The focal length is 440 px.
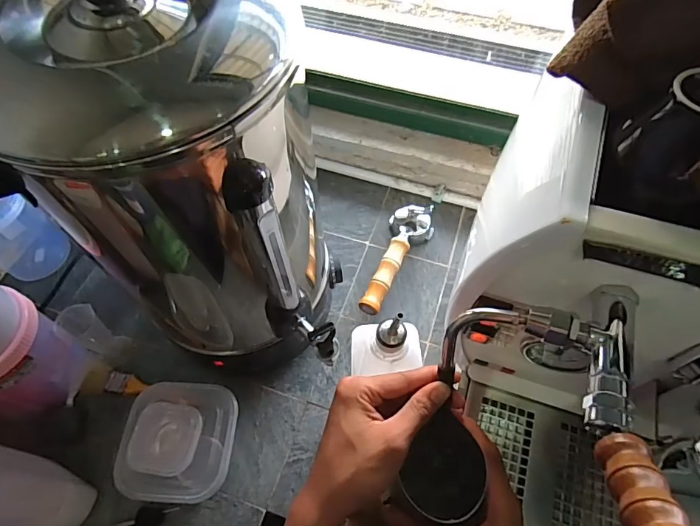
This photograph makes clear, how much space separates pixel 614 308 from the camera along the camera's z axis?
0.993 ft

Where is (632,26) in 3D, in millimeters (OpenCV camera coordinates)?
(179, -150, 277)

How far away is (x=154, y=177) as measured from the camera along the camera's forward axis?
35.6cm

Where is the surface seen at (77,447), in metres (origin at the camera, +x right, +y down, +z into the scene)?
(-0.384, 0.260, 0.617)

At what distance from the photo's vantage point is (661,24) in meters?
0.270

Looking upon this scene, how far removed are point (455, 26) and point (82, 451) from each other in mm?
2747

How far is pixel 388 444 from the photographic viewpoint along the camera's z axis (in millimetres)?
324

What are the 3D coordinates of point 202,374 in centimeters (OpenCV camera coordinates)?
(-23.1, 17.4, 68.4)

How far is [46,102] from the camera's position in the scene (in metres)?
0.395

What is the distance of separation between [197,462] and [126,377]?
0.188 m

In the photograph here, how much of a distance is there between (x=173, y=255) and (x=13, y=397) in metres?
0.384

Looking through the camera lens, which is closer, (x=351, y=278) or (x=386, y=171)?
(x=351, y=278)

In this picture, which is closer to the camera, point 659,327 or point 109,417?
point 659,327

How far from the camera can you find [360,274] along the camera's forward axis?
761 millimetres

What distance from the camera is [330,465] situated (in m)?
0.325

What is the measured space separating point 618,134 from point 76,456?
739 mm

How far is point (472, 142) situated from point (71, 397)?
0.773 m

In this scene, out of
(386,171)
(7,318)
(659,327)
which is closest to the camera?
(659,327)

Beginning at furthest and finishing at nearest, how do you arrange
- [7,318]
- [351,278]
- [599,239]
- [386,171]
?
1. [386,171]
2. [351,278]
3. [7,318]
4. [599,239]

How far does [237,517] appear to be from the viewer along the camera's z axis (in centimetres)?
57.8

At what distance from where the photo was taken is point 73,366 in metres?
0.660

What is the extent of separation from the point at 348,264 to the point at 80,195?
485 millimetres
